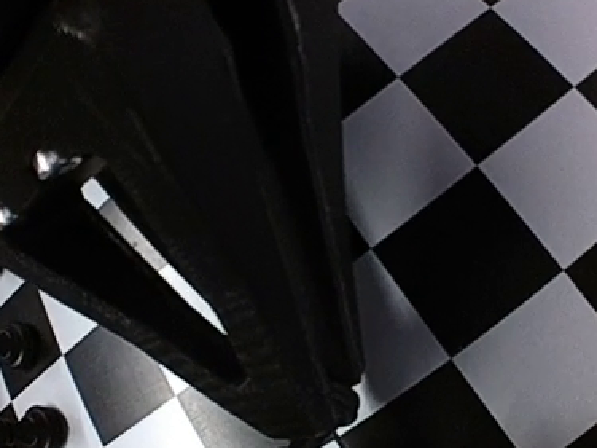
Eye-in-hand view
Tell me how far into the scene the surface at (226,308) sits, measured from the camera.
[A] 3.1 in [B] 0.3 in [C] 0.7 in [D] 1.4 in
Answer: [A]
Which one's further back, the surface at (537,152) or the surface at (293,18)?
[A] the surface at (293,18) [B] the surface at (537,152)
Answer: [B]
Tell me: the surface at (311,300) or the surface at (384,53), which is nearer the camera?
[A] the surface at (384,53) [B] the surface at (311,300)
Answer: [B]
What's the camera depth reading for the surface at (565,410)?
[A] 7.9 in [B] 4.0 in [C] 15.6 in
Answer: [B]
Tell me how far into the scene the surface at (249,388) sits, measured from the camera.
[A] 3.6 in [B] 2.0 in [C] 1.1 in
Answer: [A]
